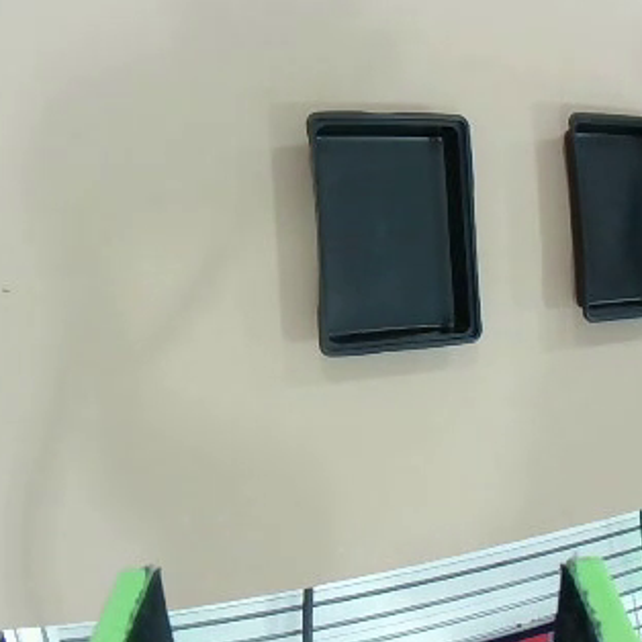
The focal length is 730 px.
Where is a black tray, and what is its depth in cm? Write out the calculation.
Pixel: (391, 174)
Edge pixels: (387, 115), (400, 348)
Span in the image = √((400 − 387)² + (348 − 115)²) = 233 px
Actual span ≈ 18.9 cm
Depth = focal length × actual span / span in the image = 730 × 18.9 / 233 = 59.2 cm
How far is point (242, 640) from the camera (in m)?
0.739
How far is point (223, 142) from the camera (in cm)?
55.6
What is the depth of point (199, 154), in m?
0.551
